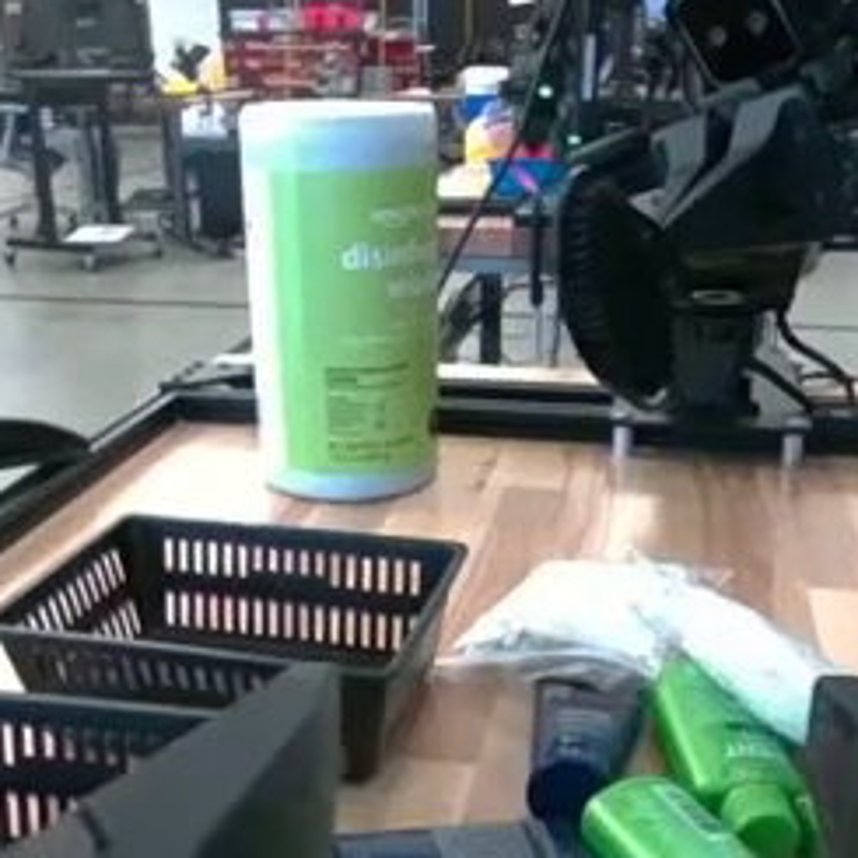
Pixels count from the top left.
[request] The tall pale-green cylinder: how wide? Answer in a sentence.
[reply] The physical width of the tall pale-green cylinder comes out to 4.1 inches.
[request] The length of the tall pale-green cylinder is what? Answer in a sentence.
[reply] Along its longest axis, the tall pale-green cylinder measures 8.5 inches.
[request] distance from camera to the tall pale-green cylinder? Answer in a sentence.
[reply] The range from the camera to the tall pale-green cylinder is 23.3 inches.
